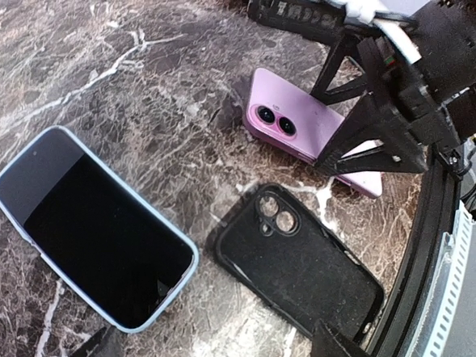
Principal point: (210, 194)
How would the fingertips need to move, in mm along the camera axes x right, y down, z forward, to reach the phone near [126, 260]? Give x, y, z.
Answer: -56, -13, 76
